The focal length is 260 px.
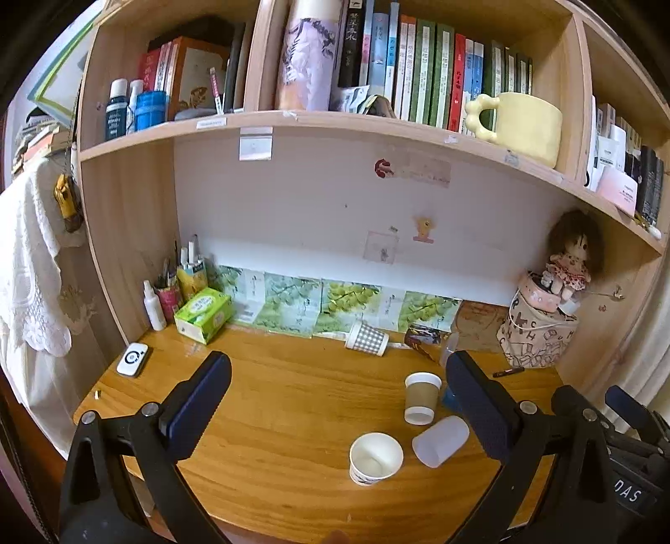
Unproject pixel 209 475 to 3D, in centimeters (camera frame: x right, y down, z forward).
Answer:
(-19.4, 30.1, 27.5)

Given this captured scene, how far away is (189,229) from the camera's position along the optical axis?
613 mm

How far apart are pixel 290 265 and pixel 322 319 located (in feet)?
0.526

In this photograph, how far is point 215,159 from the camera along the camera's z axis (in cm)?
51.9

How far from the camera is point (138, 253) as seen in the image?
466 millimetres

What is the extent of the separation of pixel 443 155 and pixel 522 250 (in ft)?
1.032

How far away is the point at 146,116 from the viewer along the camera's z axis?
29.0 centimetres

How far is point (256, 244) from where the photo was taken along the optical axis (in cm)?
61.5

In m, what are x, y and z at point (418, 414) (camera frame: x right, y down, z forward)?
(0.141, 0.228, 0.380)

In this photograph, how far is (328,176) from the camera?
0.517 m

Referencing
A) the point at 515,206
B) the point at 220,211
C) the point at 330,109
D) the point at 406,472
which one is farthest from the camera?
the point at 220,211

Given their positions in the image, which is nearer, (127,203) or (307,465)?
(307,465)

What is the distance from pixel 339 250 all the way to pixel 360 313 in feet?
0.594

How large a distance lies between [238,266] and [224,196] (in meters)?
0.190

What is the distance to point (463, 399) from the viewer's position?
87 mm

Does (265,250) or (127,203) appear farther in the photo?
(265,250)

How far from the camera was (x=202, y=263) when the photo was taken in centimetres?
59.4
